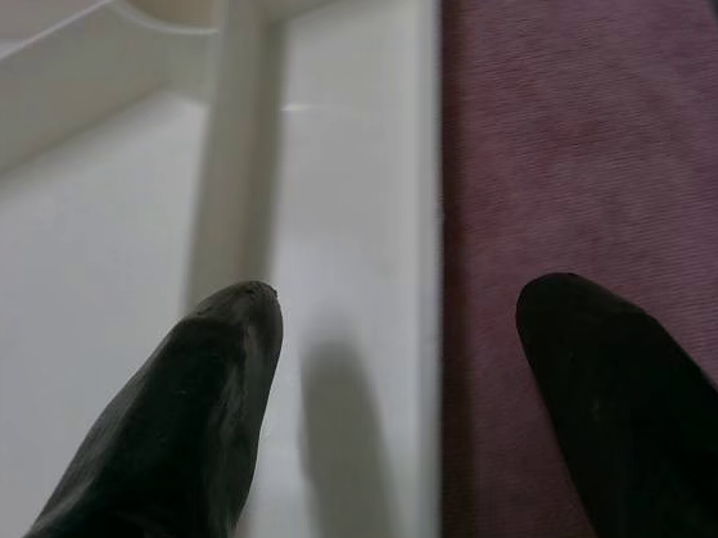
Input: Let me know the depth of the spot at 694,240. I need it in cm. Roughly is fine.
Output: Seen from the camera, the spot at 694,240 lies at a depth of 12 centimeters.
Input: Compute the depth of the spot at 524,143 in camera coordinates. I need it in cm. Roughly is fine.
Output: From the viewpoint of this photo, the spot at 524,143 is 14 centimeters away.
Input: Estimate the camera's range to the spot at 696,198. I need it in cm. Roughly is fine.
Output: The distance between the camera and the spot at 696,198 comes out to 12 centimeters.
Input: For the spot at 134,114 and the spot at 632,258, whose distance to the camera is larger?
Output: Comparing the spot at 134,114 with the spot at 632,258, the object at greater depth is the spot at 134,114.
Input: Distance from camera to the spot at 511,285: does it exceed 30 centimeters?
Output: No
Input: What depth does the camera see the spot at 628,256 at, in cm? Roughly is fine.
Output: From where the picture was taken, the spot at 628,256 is about 12 centimeters away.
